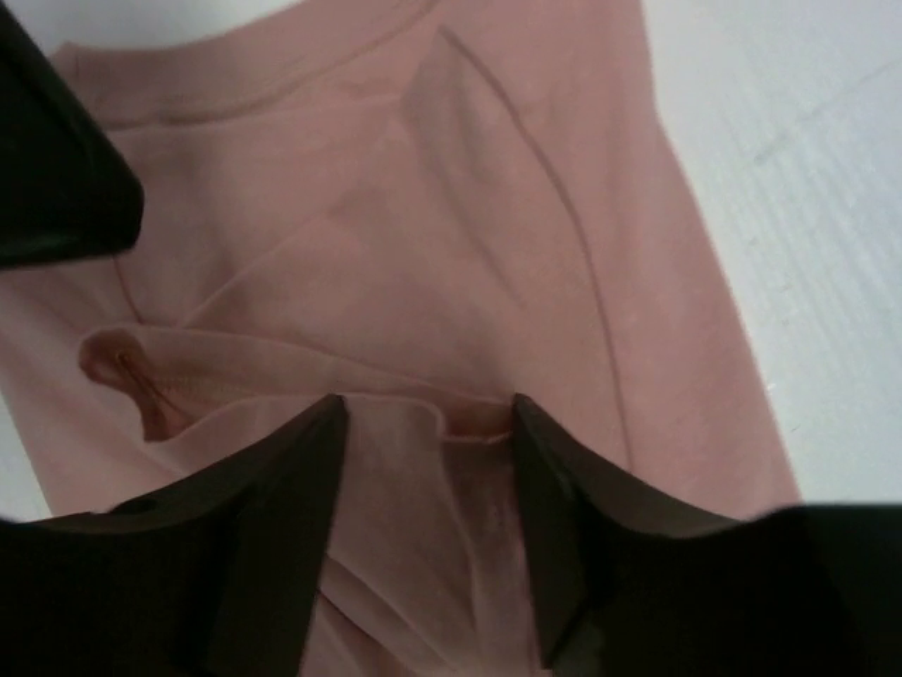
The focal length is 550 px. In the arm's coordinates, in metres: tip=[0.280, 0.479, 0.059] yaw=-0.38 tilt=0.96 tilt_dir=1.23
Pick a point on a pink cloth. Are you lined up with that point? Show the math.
Pink cloth: pixel (424, 467)
Where the gripper would land if lowered straight down: (433, 406)
Error right in the picture ≈ -0.002 m
Error up in the picture ≈ -0.018 m
Picture right, in the arm's axes = (cos(yaw), sin(yaw)) = (cos(-0.38), sin(-0.38)) = (0.929, -0.371)
Picture up, in the arm's axes = (-sin(yaw), cos(yaw)) = (0.371, 0.929)
Move = error right × picture right + error up × picture up = -0.002 × (0.929, -0.371) + (-0.018) × (0.371, 0.929) = (-0.009, -0.016) m
New position = tip + move = (0.280, 0.479) + (-0.009, -0.016) = (0.271, 0.463) m
Distance to move = √((-0.009)² + (-0.016)²) = 0.018 m
Lined up (within 0.02 m)? 0.018 < 0.02, so yes
